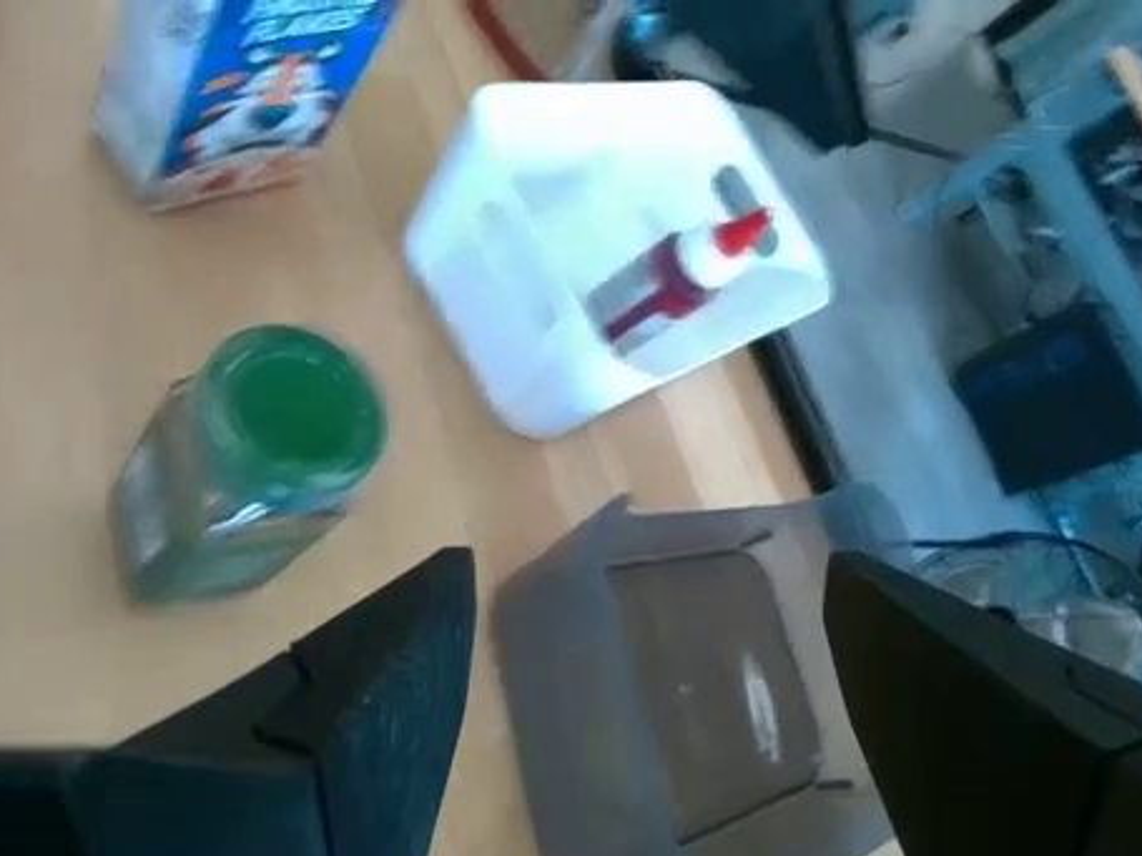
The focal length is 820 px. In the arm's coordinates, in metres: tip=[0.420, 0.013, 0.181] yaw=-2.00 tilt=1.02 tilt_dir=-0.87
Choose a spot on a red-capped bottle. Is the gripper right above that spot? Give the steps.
Red-capped bottle: pixel (668, 277)
Going straight down, the gripper lands at: (248, 768)
Gap right in the picture: about 0.116 m
Gap up in the picture: about 0.201 m
Picture right, in the arm's axes = (cos(yaw), sin(yaw)) = (cos(-2.00), sin(-2.00)) = (-0.416, -0.909)
Picture up, in the arm's axes = (-sin(yaw), cos(yaw)) = (0.909, -0.416)
Move = gap right * picture right + gap up * picture up = 0.116 * (-0.416, -0.909) + 0.201 * (0.909, -0.416) = (0.134, -0.189) m
Target = tip + move = (0.420, 0.013) + (0.134, -0.189) = (0.554, -0.176) m
Length of the move = sqrt(0.134^2 + (-0.189)^2) = 0.232 m
Lined up (within 0.02 m)? 0.232 >= 0.02, so no
